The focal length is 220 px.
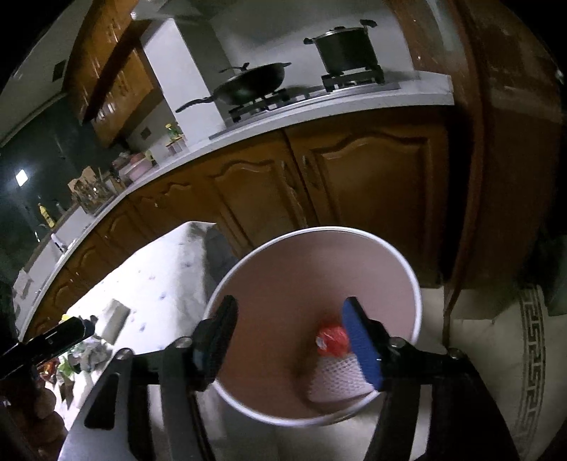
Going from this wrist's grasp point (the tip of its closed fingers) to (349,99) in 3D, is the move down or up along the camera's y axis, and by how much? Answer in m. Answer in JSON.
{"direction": "up", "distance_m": 0.394}

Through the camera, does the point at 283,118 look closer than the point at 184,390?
No

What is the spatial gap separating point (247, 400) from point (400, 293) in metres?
0.17

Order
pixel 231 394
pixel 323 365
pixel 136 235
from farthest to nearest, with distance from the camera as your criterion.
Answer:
pixel 136 235, pixel 323 365, pixel 231 394

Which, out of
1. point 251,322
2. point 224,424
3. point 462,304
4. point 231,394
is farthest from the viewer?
point 462,304

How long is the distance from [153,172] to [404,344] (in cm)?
130.2

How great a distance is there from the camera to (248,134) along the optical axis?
604 millimetres

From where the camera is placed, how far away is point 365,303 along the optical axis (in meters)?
0.27

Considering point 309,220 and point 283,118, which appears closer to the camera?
point 283,118

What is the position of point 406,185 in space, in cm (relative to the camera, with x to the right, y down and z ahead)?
(33.5, -16.4, 53.6)

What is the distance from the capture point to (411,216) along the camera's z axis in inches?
23.47

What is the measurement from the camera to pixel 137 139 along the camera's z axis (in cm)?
160.5

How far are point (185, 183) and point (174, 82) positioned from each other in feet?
2.04

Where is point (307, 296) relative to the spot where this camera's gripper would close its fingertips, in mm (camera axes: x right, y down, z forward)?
(27, 39, 175)

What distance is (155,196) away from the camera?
3.631 feet

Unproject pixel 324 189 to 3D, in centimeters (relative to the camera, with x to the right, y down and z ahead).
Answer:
(11.4, -17.1, 66.6)

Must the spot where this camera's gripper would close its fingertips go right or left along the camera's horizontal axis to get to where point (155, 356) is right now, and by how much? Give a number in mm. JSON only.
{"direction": "left", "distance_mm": 53}

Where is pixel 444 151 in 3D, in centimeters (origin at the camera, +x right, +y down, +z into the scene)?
(39.9, -23.4, 41.3)

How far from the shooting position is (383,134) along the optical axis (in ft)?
1.53

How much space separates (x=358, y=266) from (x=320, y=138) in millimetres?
437

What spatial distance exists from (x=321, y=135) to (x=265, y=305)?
47.7 cm

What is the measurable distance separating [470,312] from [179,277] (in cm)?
97.6

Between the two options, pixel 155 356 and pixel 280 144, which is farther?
pixel 280 144

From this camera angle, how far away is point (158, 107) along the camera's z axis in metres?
1.27

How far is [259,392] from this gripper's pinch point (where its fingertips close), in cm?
13.2

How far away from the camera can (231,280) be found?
0.24 metres

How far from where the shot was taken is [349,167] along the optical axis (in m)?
0.58
